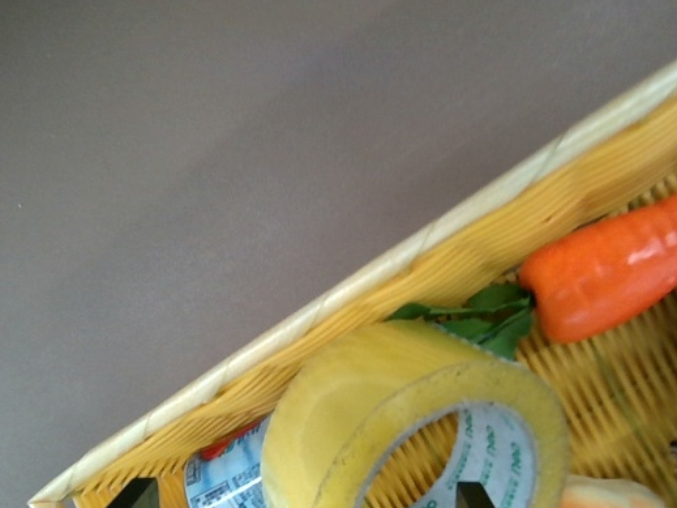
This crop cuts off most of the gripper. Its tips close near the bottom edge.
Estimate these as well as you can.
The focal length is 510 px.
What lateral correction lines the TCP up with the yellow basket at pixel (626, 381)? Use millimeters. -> For the fingers to line up with the yellow basket at pixel (626, 381), the hand should shift 140 mm right.
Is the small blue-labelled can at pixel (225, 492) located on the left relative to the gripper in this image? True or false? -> True.
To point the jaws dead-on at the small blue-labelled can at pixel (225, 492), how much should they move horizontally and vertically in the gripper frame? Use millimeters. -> Aligning the claw with the small blue-labelled can at pixel (225, 492) in the tool frame takes 39 mm left and 23 mm down.
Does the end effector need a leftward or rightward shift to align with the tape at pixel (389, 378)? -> To reach the tape at pixel (389, 378), the hand has to go right.
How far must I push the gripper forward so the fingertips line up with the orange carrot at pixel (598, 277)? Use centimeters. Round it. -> Looking down the gripper's axis, the fingertips are behind the orange carrot at pixel (598, 277) by 3 cm.
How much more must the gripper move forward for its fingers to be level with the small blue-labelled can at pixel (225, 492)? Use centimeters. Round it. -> Projected onto the approach axis, the distance from the fingertips to the small blue-labelled can at pixel (225, 492) comes to 5 cm.
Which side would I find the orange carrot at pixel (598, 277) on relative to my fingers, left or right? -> From the hand's current position, the orange carrot at pixel (598, 277) is to the right.
